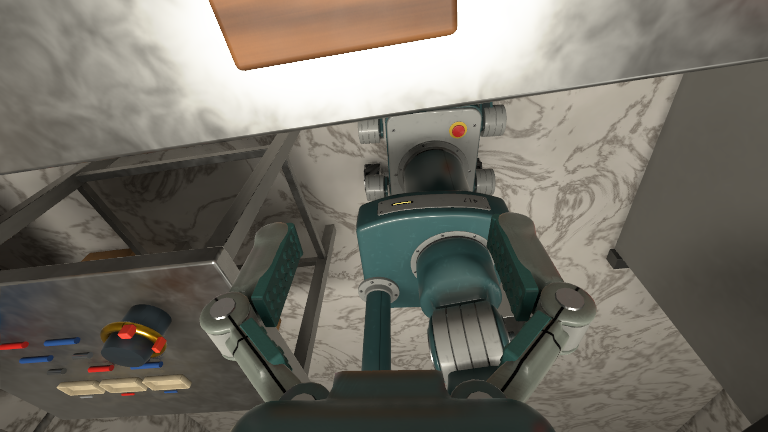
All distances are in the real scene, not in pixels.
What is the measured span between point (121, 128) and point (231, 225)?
37.0 centimetres

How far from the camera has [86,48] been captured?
1.236 feet

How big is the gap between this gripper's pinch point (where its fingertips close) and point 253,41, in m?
0.33

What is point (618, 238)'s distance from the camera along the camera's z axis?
5.590 feet

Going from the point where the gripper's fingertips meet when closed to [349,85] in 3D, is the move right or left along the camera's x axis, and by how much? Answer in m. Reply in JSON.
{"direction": "left", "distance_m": 0.046}

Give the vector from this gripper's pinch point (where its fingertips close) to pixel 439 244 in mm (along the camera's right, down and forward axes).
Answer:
(98, 46, 469)

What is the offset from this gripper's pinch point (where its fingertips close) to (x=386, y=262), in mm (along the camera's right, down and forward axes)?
(2, 87, 524)

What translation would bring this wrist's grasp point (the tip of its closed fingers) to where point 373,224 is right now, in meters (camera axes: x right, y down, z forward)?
(-0.022, 0.009, 0.465)

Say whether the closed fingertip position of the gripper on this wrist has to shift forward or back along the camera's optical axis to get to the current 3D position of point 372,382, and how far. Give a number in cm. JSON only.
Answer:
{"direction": "back", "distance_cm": 5.9}

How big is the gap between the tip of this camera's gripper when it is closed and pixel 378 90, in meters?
0.33

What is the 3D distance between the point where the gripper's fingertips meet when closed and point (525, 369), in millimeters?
63

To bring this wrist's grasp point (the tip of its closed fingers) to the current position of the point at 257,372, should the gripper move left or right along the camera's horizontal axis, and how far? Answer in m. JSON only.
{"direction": "left", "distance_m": 0.033}

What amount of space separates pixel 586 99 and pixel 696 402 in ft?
11.30

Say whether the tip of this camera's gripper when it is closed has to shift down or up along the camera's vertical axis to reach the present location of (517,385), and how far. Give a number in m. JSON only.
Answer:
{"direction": "down", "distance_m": 0.031}

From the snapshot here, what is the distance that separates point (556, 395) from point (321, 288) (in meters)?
2.73

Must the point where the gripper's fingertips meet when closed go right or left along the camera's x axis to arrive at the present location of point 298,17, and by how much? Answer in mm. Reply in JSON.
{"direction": "left", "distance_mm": 91}

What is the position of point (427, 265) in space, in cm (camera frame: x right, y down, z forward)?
(7.8, 8.9, 57.6)

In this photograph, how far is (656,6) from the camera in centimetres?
34.3

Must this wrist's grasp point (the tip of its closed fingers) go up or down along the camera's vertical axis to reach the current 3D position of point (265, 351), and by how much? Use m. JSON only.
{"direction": "down", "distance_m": 0.027}

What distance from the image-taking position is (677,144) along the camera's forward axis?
125.6 centimetres
